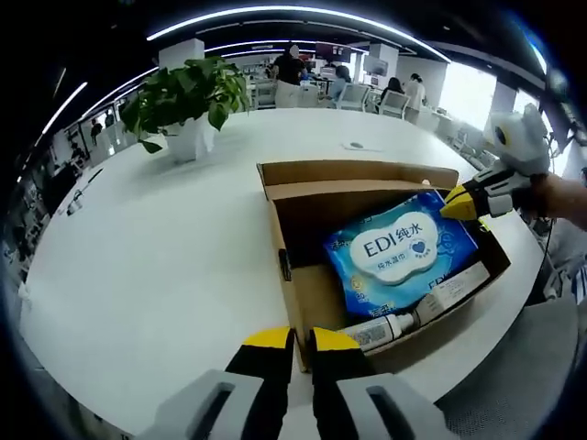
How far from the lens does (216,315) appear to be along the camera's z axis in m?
0.194

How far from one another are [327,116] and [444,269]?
32.84 inches

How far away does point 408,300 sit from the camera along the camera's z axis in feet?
0.552

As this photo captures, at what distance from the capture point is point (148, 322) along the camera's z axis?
0.569 feet

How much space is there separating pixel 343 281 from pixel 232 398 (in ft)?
0.529

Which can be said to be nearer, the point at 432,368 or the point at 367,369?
the point at 367,369

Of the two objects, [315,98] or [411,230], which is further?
[315,98]

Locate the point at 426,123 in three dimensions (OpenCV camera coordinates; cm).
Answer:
(254.6, -236.9, 280.5)

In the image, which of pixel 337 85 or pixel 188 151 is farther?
pixel 337 85

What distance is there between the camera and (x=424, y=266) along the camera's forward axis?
0.170 m

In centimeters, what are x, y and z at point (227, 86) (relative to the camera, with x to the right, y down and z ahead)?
(-19.7, -39.9, 35.9)

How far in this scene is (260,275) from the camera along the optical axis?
0.232 meters

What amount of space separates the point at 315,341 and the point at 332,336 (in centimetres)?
1.1

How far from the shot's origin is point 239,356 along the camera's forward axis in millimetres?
68

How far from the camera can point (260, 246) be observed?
0.262 m

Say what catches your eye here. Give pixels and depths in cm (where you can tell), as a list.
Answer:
- potted plant [188,96]: 28.2 cm
- open brown shoe box [298,293]
- small carton [454,289]: 15.1 cm
- blue EDI wipes pack [404,247]: 18.5 cm
- white tube [381,330]: 16.1 cm

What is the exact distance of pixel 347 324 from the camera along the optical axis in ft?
0.627

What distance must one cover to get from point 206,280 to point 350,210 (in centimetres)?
19.8
